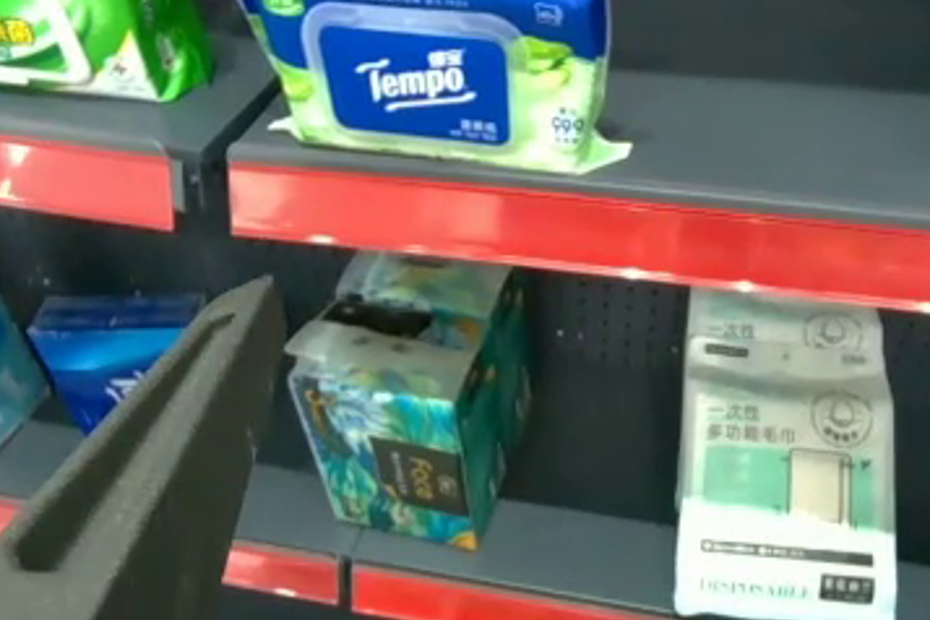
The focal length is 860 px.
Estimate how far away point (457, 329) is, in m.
0.644
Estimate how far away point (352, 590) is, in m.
0.708
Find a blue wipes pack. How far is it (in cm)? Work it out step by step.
Position in the image: (436, 48)
Edges: (255, 36), (606, 65)
Span in pixels = sqrt((606 - 255)**2 + (65 - 36)**2) = 352 px
Physical span ~ 17.6 cm
Depth = focal length * physical span / span in pixels = 860 * 17.6 / 352 = 43.0 cm
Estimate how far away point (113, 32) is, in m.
0.462
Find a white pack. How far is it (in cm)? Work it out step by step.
Position in the image: (790, 454)
Edges: (683, 457), (892, 466)
Span in pixels = sqrt((892 - 683)**2 + (466 - 457)**2) = 209 px
Physical span ~ 16.6 cm
Depth = focal length * physical span / span in pixels = 860 * 16.6 / 209 = 68.3 cm
